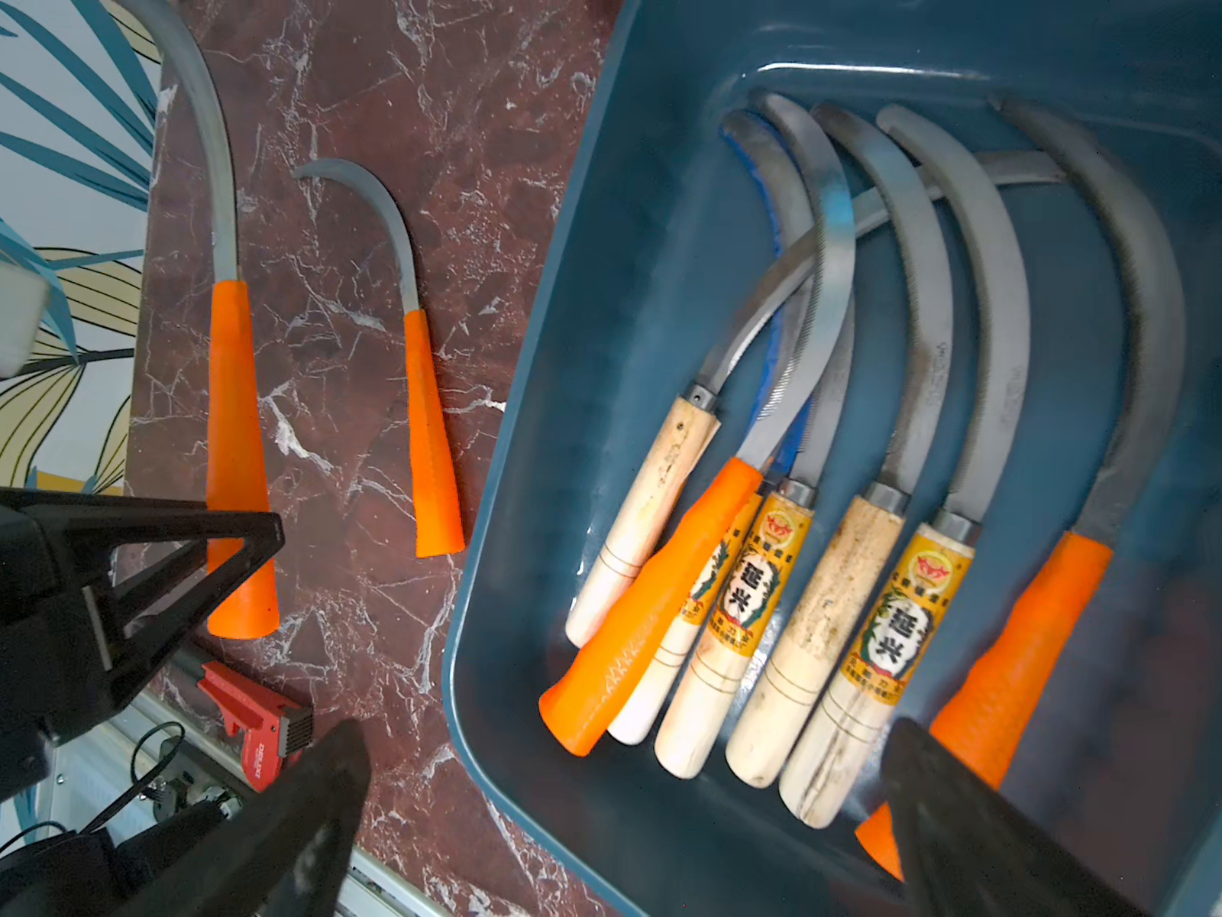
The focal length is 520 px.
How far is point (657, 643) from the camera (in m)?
0.229
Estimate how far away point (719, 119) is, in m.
0.248
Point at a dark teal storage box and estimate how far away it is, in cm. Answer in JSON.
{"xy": [1211, 651], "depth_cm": 15.3}
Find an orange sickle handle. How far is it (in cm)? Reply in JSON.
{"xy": [580, 704], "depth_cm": 23.3}
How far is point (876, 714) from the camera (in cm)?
20.9
